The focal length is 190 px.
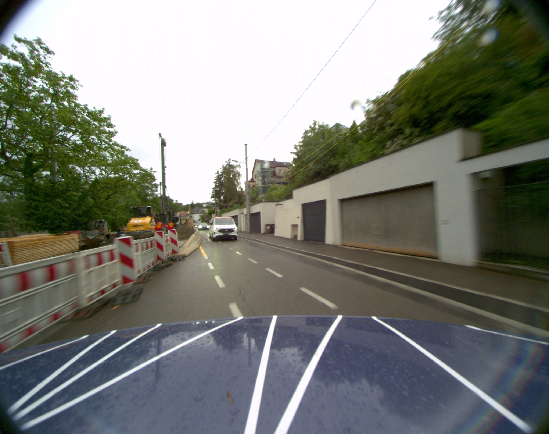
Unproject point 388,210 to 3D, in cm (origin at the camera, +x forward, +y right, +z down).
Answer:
(694, 406, -32)

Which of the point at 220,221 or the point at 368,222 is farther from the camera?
the point at 220,221

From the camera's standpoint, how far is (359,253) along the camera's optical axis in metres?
7.99

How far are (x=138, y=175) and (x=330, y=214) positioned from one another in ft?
85.4

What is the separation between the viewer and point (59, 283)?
3.07 m

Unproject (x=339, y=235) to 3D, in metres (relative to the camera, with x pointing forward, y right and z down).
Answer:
(9.34, 3.10, 0.78)

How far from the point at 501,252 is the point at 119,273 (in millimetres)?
9485

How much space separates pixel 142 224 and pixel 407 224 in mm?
17094

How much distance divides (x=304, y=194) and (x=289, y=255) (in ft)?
16.1

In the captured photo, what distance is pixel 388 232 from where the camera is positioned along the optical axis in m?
6.98

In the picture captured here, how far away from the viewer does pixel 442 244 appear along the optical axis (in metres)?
5.28

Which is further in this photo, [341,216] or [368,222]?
[341,216]

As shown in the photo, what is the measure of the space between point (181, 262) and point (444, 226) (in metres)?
9.00

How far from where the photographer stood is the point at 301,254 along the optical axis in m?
8.68

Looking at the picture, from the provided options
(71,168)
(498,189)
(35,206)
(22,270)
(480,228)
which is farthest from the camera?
(71,168)

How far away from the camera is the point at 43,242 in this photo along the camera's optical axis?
27.3 ft

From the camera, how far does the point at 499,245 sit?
4.94 meters

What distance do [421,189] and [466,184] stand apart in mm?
1174

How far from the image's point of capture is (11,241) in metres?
7.73

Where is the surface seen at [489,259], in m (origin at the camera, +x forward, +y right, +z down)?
(5.20, 5.76, 1.09)

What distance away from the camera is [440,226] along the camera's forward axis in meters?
5.32

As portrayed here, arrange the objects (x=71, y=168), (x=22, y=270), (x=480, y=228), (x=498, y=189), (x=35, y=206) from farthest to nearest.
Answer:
(x=71, y=168) → (x=35, y=206) → (x=22, y=270) → (x=498, y=189) → (x=480, y=228)

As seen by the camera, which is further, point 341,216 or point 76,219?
point 76,219
